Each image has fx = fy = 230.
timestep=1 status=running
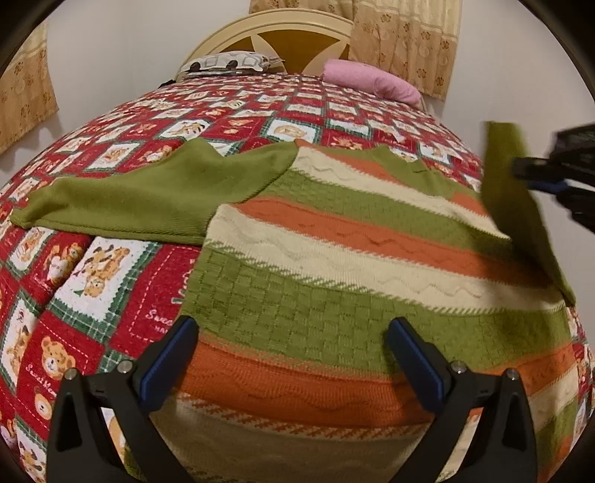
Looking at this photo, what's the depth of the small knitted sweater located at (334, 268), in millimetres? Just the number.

131

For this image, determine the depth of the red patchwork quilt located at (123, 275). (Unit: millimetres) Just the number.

123

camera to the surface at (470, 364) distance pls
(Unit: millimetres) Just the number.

91

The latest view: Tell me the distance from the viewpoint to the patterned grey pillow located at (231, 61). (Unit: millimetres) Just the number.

944

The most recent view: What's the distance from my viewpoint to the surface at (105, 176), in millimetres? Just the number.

214

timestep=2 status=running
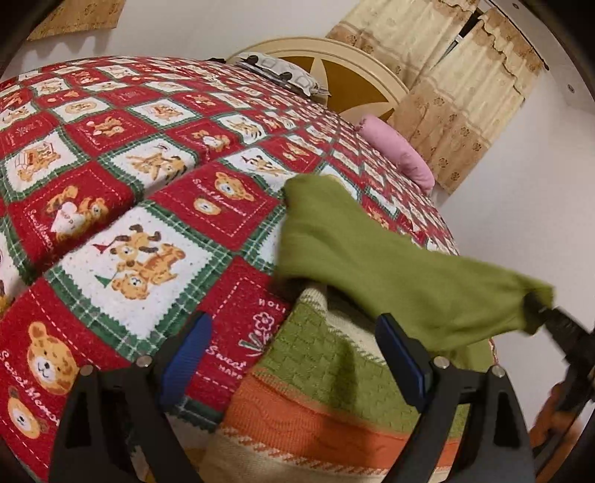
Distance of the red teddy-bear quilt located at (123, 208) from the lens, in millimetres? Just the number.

130

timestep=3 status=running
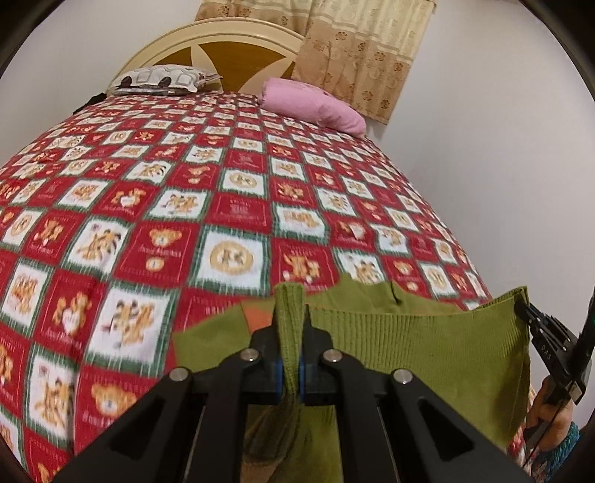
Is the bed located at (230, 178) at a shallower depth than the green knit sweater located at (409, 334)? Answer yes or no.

No

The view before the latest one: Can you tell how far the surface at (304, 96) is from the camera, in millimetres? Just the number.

1090

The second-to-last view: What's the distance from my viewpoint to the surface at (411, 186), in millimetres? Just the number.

947

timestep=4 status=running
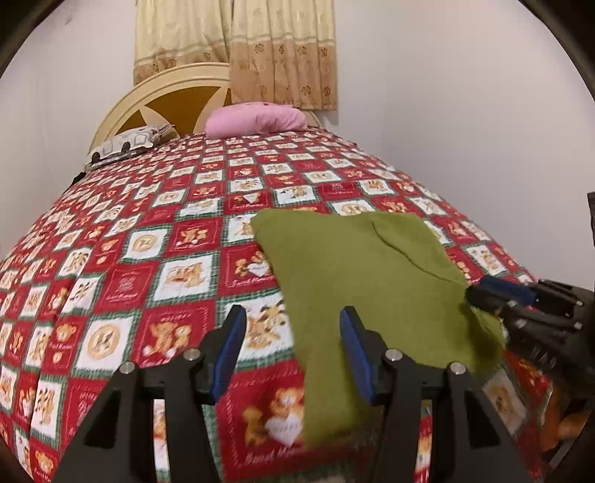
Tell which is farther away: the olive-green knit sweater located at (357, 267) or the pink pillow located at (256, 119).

pink pillow

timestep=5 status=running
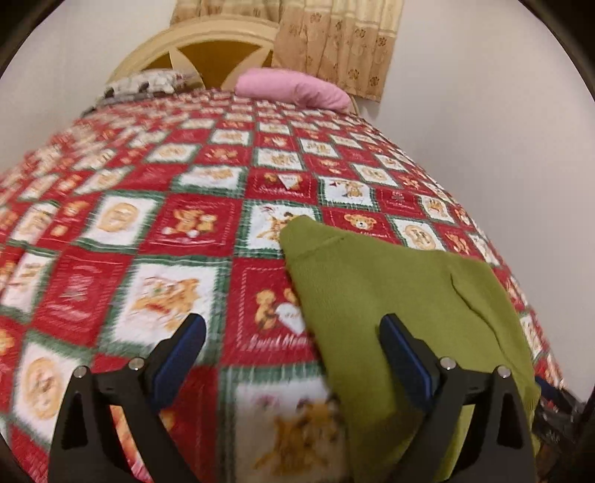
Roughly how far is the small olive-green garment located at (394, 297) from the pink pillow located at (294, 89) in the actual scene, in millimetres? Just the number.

1004

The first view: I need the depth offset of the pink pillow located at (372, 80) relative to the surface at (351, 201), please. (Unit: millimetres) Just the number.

641

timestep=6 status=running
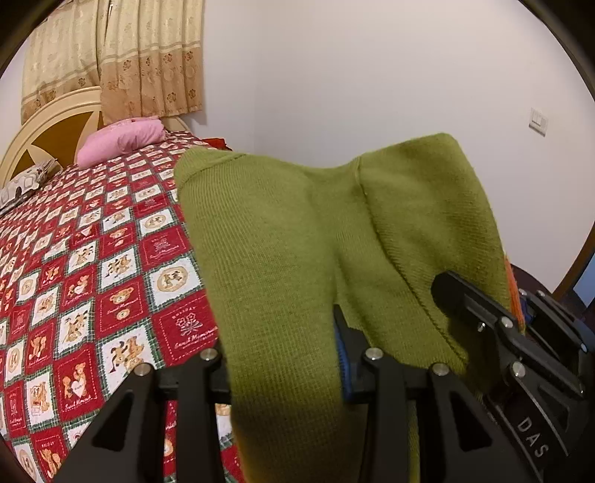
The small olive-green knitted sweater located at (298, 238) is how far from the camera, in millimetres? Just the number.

102

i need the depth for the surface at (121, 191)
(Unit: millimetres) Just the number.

537

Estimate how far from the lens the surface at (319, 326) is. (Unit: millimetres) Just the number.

81

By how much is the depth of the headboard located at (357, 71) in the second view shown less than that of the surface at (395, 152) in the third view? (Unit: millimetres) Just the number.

470

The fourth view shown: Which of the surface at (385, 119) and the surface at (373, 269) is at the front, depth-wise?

surface at (373, 269)

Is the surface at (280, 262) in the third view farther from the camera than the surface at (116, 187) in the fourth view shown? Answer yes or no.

No

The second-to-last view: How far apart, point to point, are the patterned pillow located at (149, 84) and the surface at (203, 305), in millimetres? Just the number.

1284

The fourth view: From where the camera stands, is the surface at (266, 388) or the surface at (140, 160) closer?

surface at (266, 388)

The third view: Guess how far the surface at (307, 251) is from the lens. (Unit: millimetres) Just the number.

311

